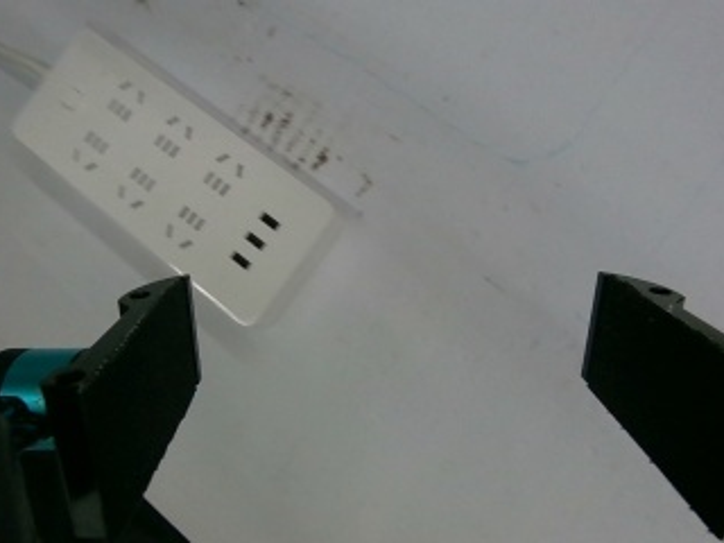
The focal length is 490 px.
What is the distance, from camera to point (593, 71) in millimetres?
291

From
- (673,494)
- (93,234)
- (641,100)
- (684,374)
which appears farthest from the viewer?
(93,234)

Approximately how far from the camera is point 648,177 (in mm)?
281

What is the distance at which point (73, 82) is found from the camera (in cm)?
30.5

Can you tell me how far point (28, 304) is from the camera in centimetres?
32.7

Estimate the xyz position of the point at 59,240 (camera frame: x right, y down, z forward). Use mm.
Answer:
(-208, -21, 328)

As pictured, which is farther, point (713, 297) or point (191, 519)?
point (191, 519)

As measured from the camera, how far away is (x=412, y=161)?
0.300 m

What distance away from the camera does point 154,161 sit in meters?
0.292

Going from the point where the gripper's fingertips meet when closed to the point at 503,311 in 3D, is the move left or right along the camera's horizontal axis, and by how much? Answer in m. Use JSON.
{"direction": "right", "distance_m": 0.077}

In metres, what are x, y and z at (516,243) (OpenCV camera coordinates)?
(0.089, -0.016, 0.287)

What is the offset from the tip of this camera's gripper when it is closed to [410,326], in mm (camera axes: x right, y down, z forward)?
(25, 26, 178)

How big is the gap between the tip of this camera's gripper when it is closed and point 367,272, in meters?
0.185

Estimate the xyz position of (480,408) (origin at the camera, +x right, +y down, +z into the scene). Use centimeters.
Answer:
(6.7, 7.7, 28.1)

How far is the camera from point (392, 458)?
0.285 meters

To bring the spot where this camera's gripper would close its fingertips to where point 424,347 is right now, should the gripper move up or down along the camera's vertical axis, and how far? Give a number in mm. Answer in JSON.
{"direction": "down", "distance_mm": 38}

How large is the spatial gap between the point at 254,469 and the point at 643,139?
0.975 ft

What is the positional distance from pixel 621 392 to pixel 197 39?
336mm

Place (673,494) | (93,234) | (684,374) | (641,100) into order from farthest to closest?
(93,234) → (641,100) → (673,494) → (684,374)

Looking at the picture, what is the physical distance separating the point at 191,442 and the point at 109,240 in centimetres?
14.4

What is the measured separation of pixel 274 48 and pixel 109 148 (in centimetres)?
12.4

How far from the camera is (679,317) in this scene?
80 mm

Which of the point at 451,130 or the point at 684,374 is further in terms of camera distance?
the point at 451,130

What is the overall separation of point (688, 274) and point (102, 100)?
1.176ft

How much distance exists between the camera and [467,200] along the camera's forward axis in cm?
29.4

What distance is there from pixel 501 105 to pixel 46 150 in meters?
0.286

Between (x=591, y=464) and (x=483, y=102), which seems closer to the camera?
(x=591, y=464)
